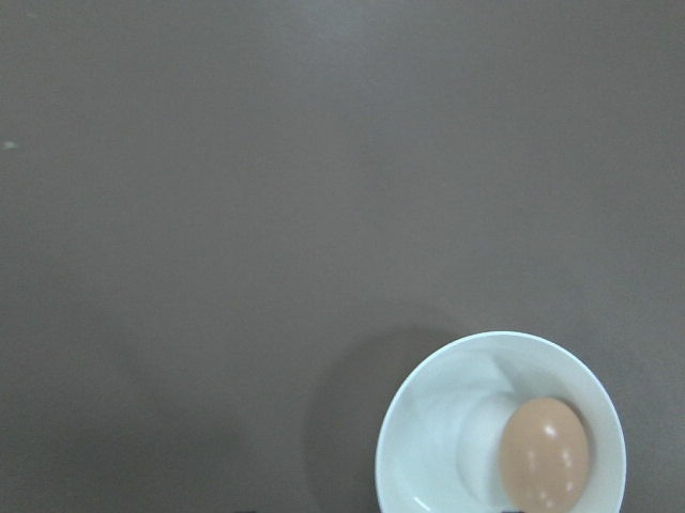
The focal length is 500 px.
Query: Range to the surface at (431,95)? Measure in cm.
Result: Maybe 29.6 centimeters.
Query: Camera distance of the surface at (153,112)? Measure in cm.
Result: The depth is 27.7 centimeters.
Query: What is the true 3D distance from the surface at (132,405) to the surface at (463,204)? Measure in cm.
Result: Somewhere around 21.2 centimeters.
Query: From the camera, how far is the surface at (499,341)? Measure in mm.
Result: About 246 millimeters from the camera.
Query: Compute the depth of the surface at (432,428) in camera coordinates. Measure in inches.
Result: Depth: 10.5 inches.
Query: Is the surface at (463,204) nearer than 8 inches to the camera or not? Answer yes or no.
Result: no
